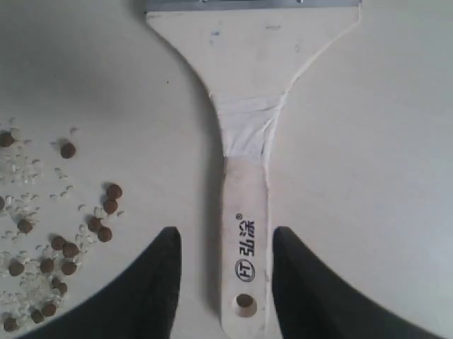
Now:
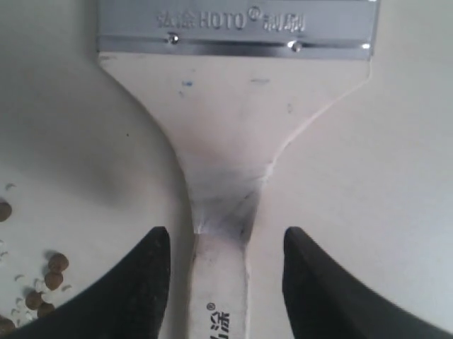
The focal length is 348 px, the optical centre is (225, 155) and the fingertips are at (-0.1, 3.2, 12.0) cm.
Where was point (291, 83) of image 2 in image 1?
[296, 29]
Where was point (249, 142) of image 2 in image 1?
[265, 80]
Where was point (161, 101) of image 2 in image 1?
[194, 49]
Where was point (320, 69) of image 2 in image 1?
[320, 16]
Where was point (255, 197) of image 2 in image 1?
[272, 123]
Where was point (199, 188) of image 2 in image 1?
[227, 118]
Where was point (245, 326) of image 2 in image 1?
[267, 231]
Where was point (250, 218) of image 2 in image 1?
[268, 141]
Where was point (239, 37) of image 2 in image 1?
out of view
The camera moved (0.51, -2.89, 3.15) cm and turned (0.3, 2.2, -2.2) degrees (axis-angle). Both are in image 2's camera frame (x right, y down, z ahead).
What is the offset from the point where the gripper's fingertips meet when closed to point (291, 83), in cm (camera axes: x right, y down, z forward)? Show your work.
Match in image 1: (296, 29)
Lens distortion: small
With the camera's turn undone = (296, 29) rotated by (-0.3, -2.2, 2.2) degrees = (287, 35)
Parallax in y = 35 - 83 = -48 px
Pixels from centre = 35 - 155 = -120 px
Depth = (focal length × move down - pixels from centre × move ahead) / parallax = (348 × (-2.89) - (-120) × 3.15) / (-48) = (-1005.72 - (-378)) / (-48) = -627.72 / (-48) = 13.1 cm
Right of the camera = (x - centre x) × depth / focal length = (291 - 225) × 13.1 / 348 = 2.5 cm
Down from the camera = (y - centre y) × depth / focal length = (83 - 155) × 13.1 / 348 = -2.7 cm
From the fingertips = (right, down, depth) - fingertips = (2.5, -2.7, 13.1) - (-0.1, 3.2, 12.0) = (2.6, -5.9, 1.1) cm
Between the fingers? no
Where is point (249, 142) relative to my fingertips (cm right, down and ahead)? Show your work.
Match in image 1: (265, 80)
Lens distortion: small
With the camera's turn undone = (265, 80) rotated by (-0.3, -2.2, 2.2) degrees = (254, 84)
Parallax in y = 84 - 142 = -58 px
Pixels from centre = 84 - 155 = -71 px
Depth = (focal length × move down - pixels from centre × move ahead) / parallax = (348 × (-2.89) - (-71) × 3.15) / (-58) = (-1005.72 - (-223.65)) / (-58) = -782.07 / (-58) = 13.5 cm
Right of the camera = (x - centre x) × depth / focal length = (249 - 225) × 13.5 / 348 = 0.9 cm
Down from the camera = (y - centre y) × depth / focal length = (142 - 155) × 13.5 / 348 = -0.5 cm
From the fingertips = (right, down, depth) - fingertips = (0.9, -0.5, 13.5) - (-0.1, 3.2, 12.0) = (1.0, -3.7, 1.5) cm
Between the fingers? no
